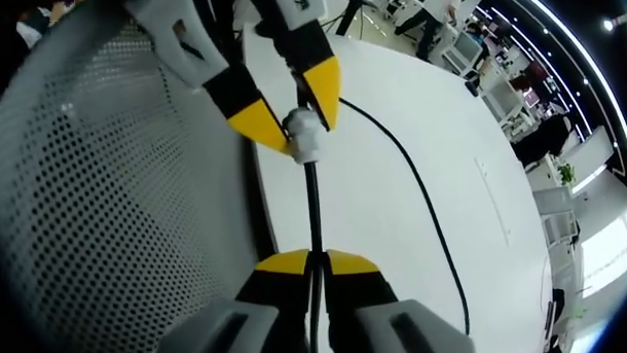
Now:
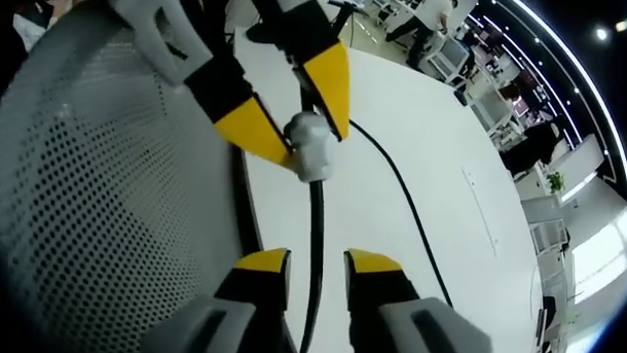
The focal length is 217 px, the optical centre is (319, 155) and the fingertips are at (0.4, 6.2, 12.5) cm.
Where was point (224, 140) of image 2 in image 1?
[234, 134]
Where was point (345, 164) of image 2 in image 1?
[355, 153]
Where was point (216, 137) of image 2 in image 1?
[225, 131]
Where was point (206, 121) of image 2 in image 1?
[219, 118]
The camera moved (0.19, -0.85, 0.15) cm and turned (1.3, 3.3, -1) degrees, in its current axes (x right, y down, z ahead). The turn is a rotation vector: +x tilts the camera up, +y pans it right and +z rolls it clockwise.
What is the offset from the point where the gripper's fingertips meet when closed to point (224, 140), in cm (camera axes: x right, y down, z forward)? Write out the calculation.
Same point in image 1: (234, 134)
Lens distortion: small
With the camera's turn undone = (234, 134) rotated by (-1.3, -3.3, 1) degrees = (220, 137)
Shift in x = 220 - 224 = -4 px, too small to triangulate
Depth ≈ 28.6 cm
Right of the camera ≈ -13.5 cm
Down from the camera ≈ -2.1 cm
From the fingertips = (right, down, depth) - fingertips = (-13.5, -2.1, 28.6) - (0.4, 6.2, 12.5) = (-13.9, -8.3, 16.1) cm
Between the fingers? no
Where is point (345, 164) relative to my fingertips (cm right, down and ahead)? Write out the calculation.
Same point in image 1: (355, 153)
Lens distortion: small
With the camera's turn undone = (355, 153) rotated by (-1.3, -3.3, 1) degrees = (342, 158)
Shift in y = 158 - 164 = -6 px, too small to triangulate
Depth ≈ 35.4 cm
Right of the camera = (x - centre x) × depth / focal length = (345 - 319) × 35.4 / 217 = 4.2 cm
Down from the camera = (y - centre y) × depth / focal length = (164 - 155) × 35.4 / 217 = 1.5 cm
From the fingertips = (right, down, depth) - fingertips = (4.2, 1.5, 35.4) - (0.4, 6.2, 12.5) = (3.8, -4.7, 22.9) cm
Between the fingers? no
